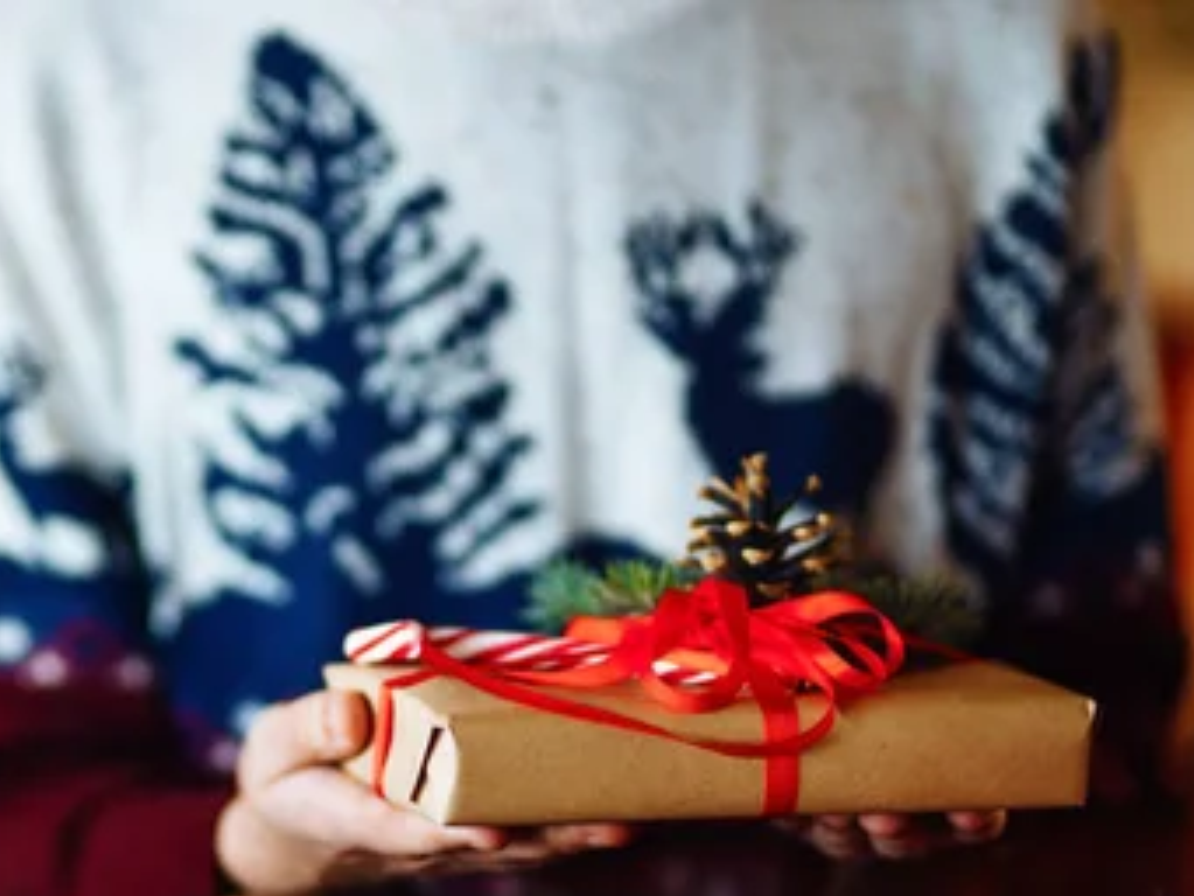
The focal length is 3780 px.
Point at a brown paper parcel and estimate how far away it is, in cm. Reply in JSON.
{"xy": [684, 782], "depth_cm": 121.8}
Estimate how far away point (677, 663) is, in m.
1.219
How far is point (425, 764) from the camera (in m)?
1.225
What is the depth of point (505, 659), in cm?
125.4
